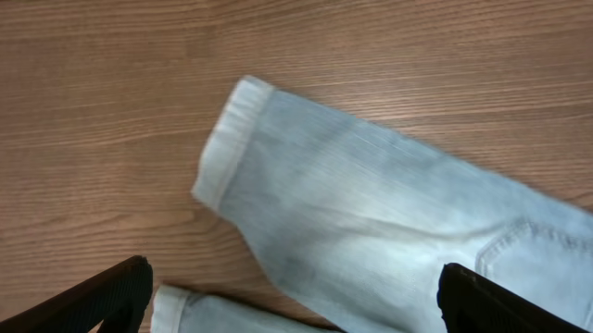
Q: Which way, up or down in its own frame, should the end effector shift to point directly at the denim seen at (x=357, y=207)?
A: Down
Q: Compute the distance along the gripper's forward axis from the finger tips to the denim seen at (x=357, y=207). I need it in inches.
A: Around 8.2 in
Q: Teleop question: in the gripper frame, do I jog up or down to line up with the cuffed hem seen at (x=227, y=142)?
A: Down
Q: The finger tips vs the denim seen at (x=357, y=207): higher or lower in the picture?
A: Lower
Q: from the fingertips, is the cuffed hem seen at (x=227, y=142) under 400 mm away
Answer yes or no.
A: Yes
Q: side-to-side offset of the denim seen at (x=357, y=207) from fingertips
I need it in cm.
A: Right by 6.6 cm
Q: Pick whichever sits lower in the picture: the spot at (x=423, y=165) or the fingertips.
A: The fingertips
